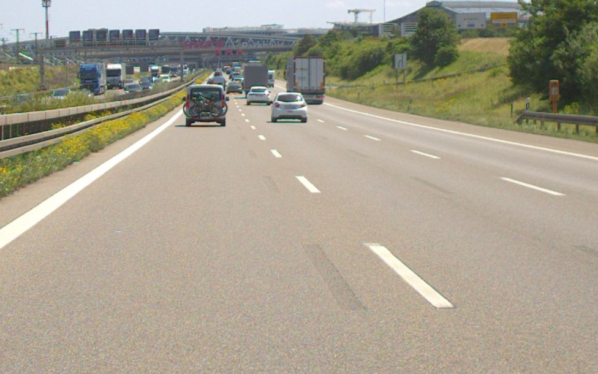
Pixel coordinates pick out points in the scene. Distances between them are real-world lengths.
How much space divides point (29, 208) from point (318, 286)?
1119cm

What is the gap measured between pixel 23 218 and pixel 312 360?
14101 millimetres

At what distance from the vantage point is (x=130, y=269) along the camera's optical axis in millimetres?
18644

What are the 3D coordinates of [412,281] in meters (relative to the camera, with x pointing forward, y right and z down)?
(17.67, 0.95, 0.78)

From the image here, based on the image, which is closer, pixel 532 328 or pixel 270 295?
pixel 532 328

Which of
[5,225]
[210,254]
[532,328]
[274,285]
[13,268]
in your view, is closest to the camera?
[532,328]

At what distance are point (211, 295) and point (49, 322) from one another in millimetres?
2150

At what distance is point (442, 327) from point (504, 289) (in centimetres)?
290

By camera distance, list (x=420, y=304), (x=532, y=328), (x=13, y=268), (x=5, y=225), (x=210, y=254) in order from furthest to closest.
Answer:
(x=5, y=225)
(x=210, y=254)
(x=13, y=268)
(x=420, y=304)
(x=532, y=328)

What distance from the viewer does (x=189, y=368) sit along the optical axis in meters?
12.0

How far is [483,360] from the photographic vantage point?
12451 mm

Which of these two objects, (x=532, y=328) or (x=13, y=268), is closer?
(x=532, y=328)

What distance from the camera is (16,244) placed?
21.2 m

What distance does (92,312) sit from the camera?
14860 mm

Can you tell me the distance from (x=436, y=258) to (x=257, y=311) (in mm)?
5227

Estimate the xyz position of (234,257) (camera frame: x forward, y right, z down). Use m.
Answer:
(19.89, -0.61, 0.66)

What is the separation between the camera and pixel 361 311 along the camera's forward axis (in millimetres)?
15195

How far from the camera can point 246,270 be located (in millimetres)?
18532

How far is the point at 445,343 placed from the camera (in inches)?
522

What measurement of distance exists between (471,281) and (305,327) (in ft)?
12.8

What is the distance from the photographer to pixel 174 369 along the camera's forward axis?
11.9 meters

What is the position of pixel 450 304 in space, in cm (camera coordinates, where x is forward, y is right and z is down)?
(1568, 112, 87)

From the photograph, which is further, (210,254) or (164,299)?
(210,254)
